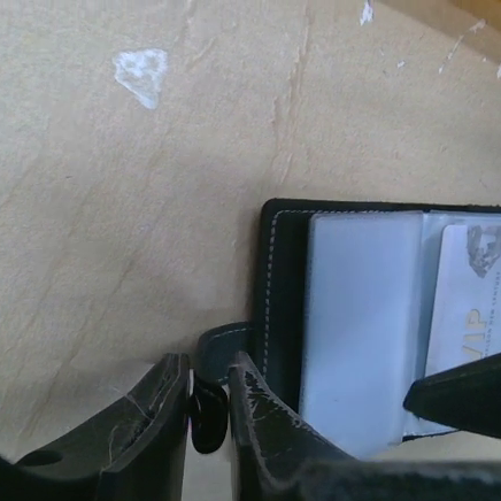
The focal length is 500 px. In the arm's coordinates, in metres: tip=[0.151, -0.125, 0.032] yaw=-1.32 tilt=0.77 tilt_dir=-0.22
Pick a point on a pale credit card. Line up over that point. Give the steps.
Pale credit card: at (488, 286)
Spot straight below the gripper: (183, 343)
Offset right in the picture ~ 0.131 m
Offset up in the picture ~ 0.013 m
Picture right, in the arm's axes = (cos(yaw), sin(yaw)) = (cos(-1.32), sin(-1.32)) = (0.248, -0.969)
Picture up, in the arm's axes = (-sin(yaw), cos(yaw)) = (0.969, 0.248)
Move = offset right * picture right + offset up * picture up = 0.131 * (0.248, -0.969) + 0.013 * (0.969, 0.248) = (0.045, -0.124) m
Target = tip + move = (0.151, -0.125) + (0.045, -0.124) = (0.196, -0.249) m
Length of the move = sqrt(0.045**2 + (-0.124)**2) = 0.132 m
Lined up already (within 0.02 m)? 0.132 >= 0.02, so no
